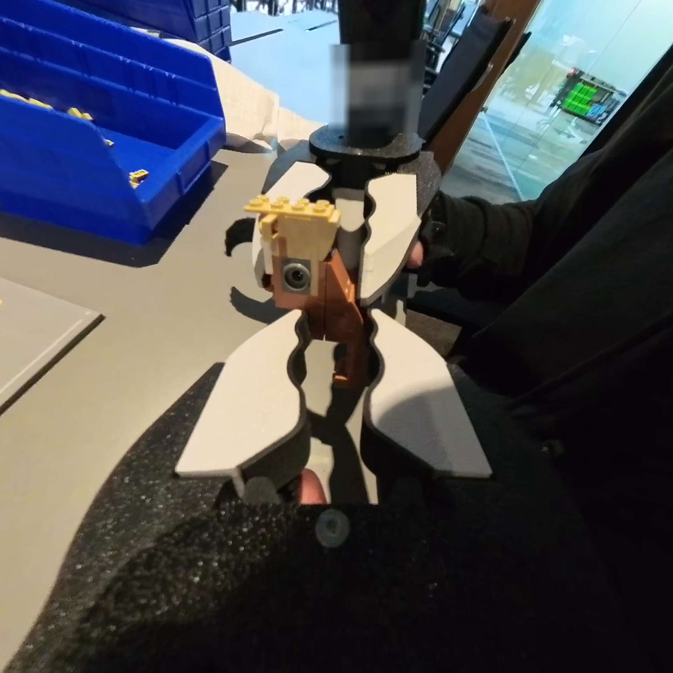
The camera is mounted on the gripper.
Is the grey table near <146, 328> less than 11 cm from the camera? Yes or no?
No

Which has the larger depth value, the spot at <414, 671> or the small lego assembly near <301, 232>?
The small lego assembly near <301, 232>

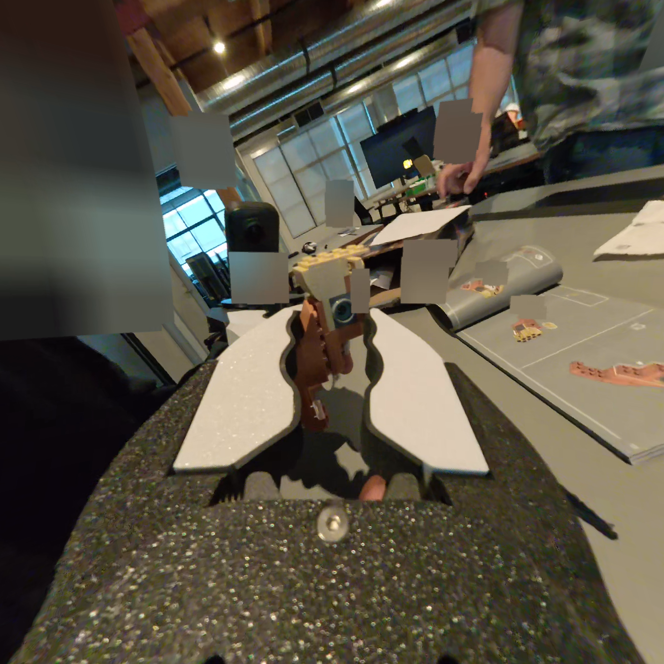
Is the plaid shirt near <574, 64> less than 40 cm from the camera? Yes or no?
No

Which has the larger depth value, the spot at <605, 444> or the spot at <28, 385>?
The spot at <28, 385>

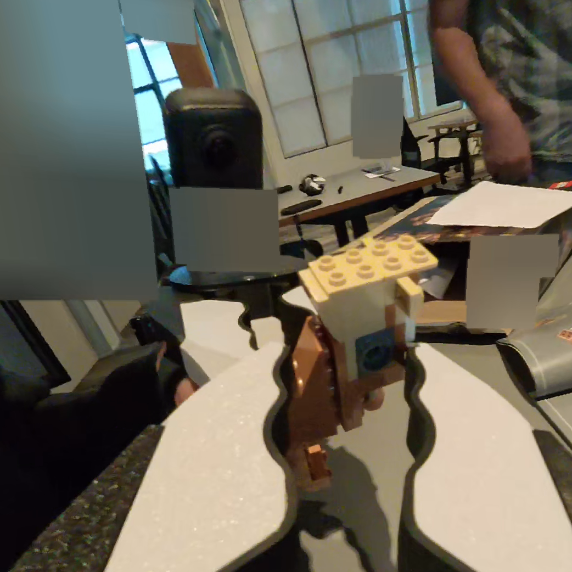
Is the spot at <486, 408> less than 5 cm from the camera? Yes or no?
No

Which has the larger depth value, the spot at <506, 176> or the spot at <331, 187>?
The spot at <331, 187>

